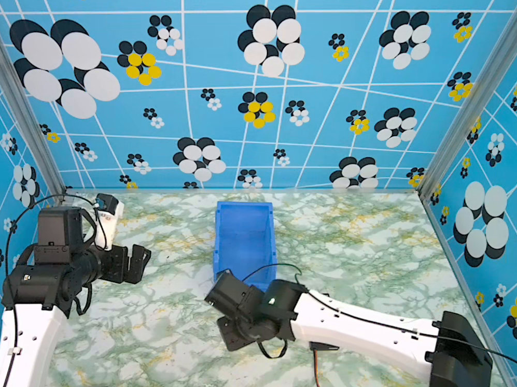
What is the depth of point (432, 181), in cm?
119.2
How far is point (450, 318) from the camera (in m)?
0.468
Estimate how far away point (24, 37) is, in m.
0.893
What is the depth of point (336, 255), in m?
1.069
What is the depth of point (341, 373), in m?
0.866
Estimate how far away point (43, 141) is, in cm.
111.0
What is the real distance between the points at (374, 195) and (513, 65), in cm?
47.2
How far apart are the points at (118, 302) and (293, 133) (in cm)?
67.3
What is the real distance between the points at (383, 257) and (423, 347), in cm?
65.1
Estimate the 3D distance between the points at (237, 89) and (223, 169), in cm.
27.6
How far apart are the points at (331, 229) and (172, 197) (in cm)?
49.8
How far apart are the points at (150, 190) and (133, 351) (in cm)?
52.5
